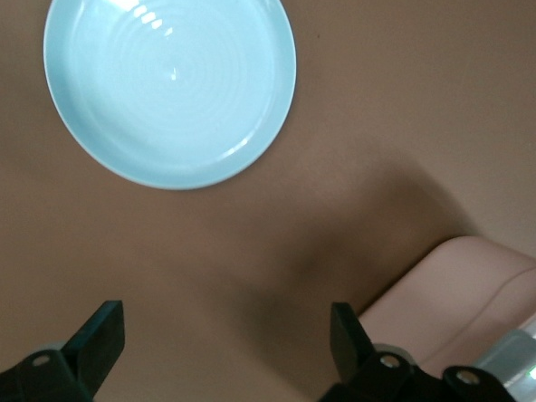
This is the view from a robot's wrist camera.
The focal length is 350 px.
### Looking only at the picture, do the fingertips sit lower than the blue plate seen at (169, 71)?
yes

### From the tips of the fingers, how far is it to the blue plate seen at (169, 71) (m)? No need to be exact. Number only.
0.20

